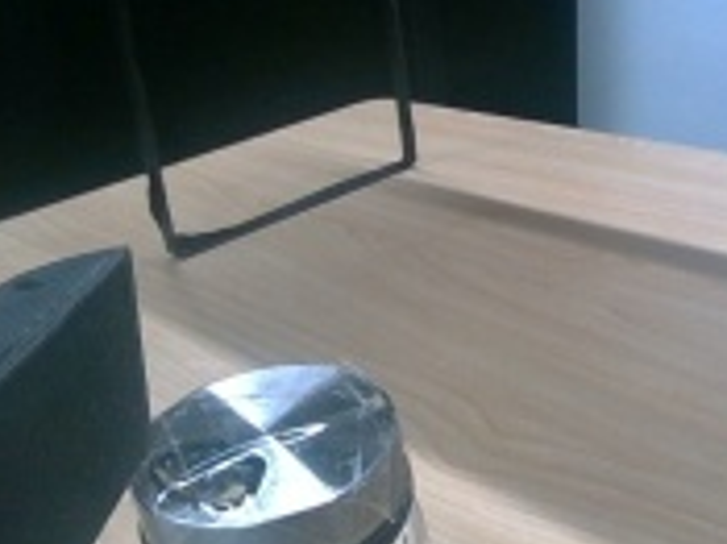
How much distance separates the camera from the jar @ (288, 541)? Answer in cm. Number only. Answer: 20.1
For this image, determine the depth of pixel (180, 384). Answer in cm. Number only. Answer: 50.5
Identify the one closer to the camera: pixel (272, 454) or pixel (434, 114). Answer: pixel (272, 454)
Estimate depth: pixel (712, 284). Answer in cm. Number only. Answer: 53.0
what depth is pixel (355, 475) at
Answer in cm. Number only. Answer: 20.7
depth check: pixel (479, 305) vs pixel (670, 371), which is farther Answer: pixel (479, 305)
